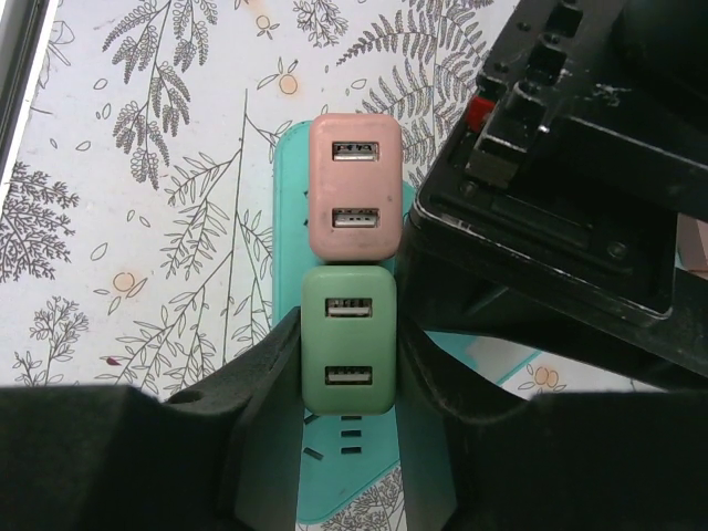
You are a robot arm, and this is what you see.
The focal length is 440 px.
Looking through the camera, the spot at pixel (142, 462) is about 3.3 cm away.
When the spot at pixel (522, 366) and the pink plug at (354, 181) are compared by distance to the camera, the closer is the pink plug at (354, 181).
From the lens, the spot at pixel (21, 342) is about 15.6 cm away.
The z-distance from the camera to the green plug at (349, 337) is 11.5 cm.
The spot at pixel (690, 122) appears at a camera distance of 8.0 cm.
